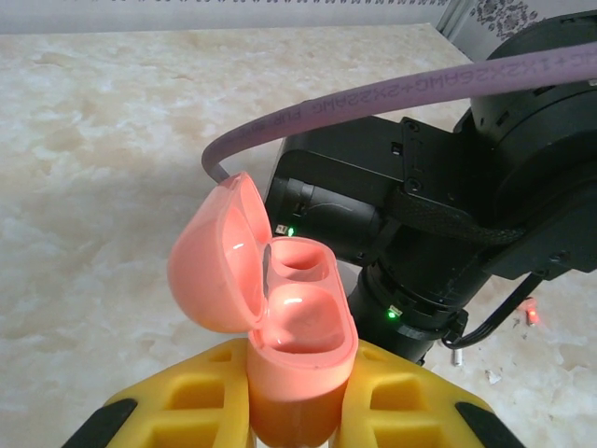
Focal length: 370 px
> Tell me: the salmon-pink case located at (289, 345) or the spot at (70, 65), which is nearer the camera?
The salmon-pink case located at (289, 345).
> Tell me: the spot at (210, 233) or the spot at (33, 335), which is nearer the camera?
The spot at (210, 233).
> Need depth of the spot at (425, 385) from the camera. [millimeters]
About 66 mm.
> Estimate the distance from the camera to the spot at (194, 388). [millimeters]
About 70 mm.
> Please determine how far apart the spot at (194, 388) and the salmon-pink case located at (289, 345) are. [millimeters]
About 20 mm.
